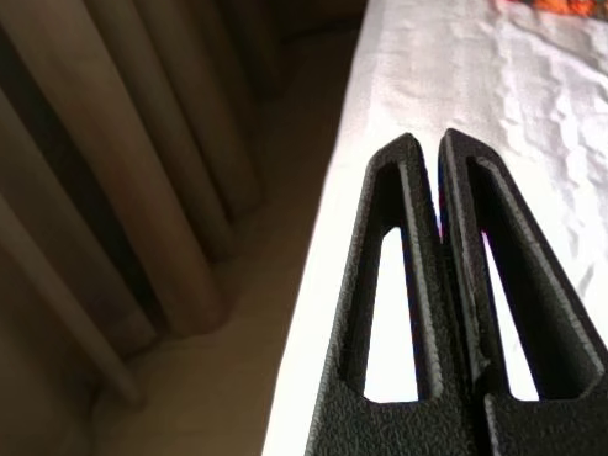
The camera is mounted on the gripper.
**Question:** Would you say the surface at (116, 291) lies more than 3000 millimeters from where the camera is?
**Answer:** nope

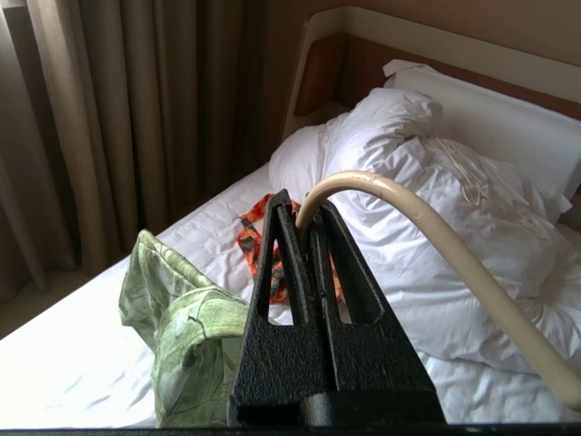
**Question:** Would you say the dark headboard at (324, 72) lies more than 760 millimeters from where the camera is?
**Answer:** yep

